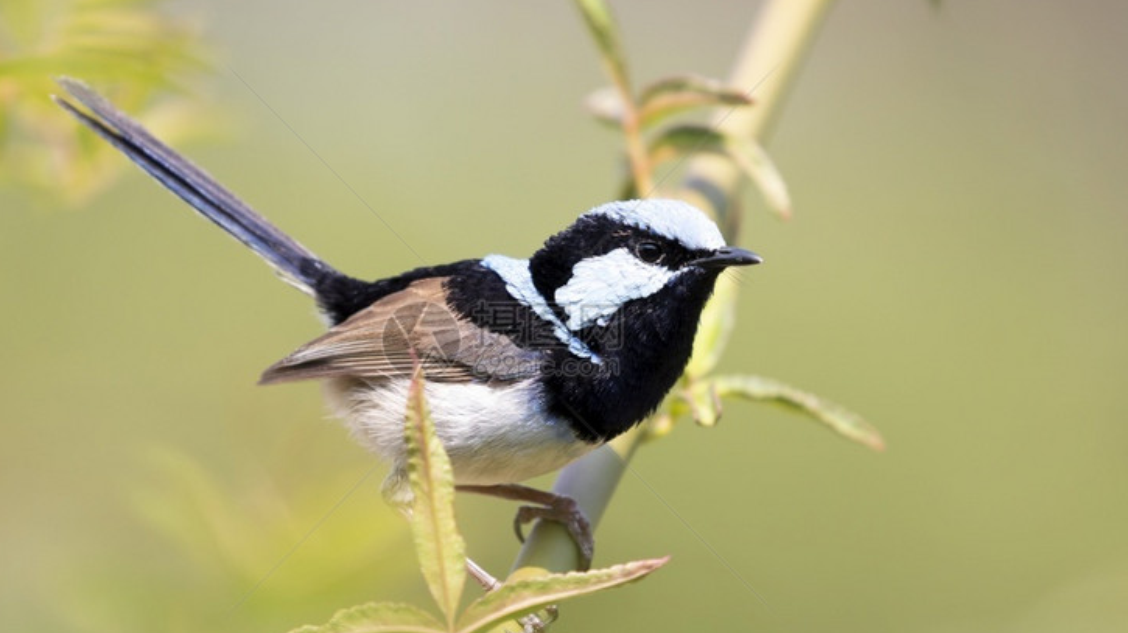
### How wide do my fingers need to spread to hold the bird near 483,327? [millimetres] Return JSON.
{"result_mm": 46}

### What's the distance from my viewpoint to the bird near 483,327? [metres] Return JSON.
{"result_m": 0.35}

